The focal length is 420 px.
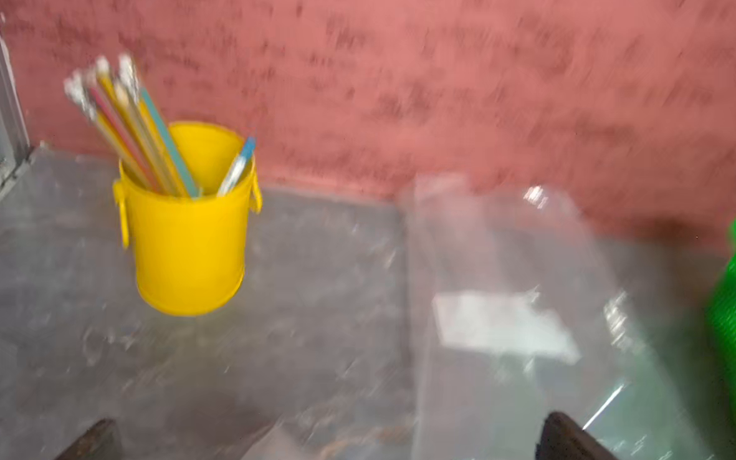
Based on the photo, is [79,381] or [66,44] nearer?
[79,381]

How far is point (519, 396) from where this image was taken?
375 millimetres

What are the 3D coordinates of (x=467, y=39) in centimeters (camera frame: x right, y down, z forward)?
(9.8, -18.0, 42.1)

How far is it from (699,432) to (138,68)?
61.2cm

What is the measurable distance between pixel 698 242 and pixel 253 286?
63.3cm

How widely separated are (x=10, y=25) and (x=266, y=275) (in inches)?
13.37

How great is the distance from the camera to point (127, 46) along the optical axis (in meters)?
0.393

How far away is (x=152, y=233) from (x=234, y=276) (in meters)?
0.086

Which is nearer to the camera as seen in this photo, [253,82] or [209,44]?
[209,44]

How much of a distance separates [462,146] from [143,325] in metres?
0.381

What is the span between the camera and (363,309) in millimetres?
395

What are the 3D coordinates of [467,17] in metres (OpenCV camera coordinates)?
(0.095, -0.195, 0.406)

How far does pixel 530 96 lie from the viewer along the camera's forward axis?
1.544 feet

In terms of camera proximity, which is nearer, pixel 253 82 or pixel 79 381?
pixel 79 381

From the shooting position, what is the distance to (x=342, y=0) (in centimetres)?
38.4

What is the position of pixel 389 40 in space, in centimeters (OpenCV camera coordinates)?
(2.0, -17.9, 41.4)

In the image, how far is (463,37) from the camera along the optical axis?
419 mm

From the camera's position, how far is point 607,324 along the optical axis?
1.528 ft

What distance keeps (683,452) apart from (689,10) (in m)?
0.376

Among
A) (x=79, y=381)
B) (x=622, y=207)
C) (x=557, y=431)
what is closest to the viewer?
(x=557, y=431)

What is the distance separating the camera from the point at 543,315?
45.1 cm

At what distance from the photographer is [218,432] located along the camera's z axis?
28.7 cm

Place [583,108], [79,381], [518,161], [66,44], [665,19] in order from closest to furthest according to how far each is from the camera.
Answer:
[79,381], [66,44], [665,19], [583,108], [518,161]
